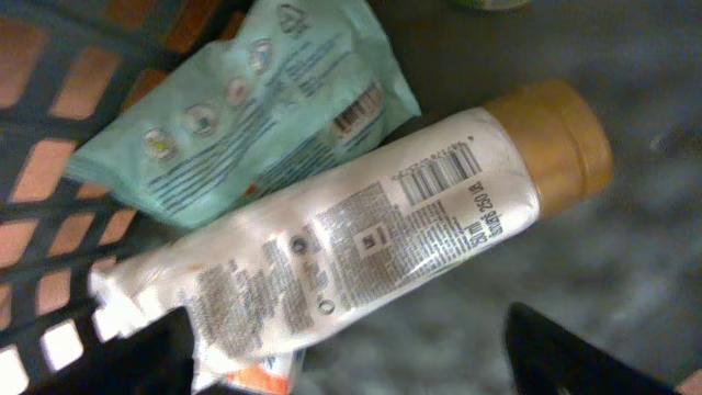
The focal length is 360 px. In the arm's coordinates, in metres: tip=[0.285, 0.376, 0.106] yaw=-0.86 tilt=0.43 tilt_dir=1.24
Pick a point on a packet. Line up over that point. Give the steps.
Packet: pixel (289, 98)
Going straight down, the gripper lands at: (367, 289)
Gap right in the picture: about -0.036 m
Gap up in the picture: about 0.069 m
Picture right, in the arm's axes = (cos(yaw), sin(yaw)) = (cos(-0.86), sin(-0.86)) = (0.652, -0.758)
Picture up, in the arm's axes = (-sin(yaw), cos(yaw)) = (0.758, 0.652)
Move = gap right * picture right + gap up * picture up = -0.036 * (0.652, -0.758) + 0.069 * (0.758, 0.652) = (0.029, 0.072) m
Goal = tip + move = (0.285, 0.376) + (0.029, 0.072) = (0.314, 0.448) m
Length of the move = sqrt(0.029^2 + 0.072^2) = 0.078 m
Already lined up (within 0.02 m)? 0.078 >= 0.02, so no
